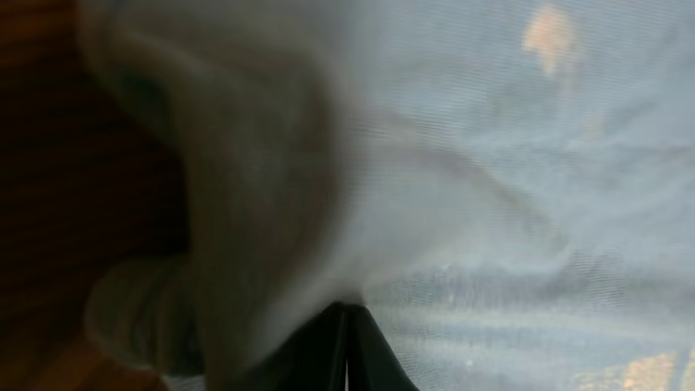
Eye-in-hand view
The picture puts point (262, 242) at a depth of 8.4cm.
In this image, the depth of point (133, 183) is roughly 7.5cm.
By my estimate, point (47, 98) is 6.7cm from the camera.
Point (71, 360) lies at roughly 8.4cm from the camera.
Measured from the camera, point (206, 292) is 8.2cm away.
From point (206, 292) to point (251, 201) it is 2.4cm.
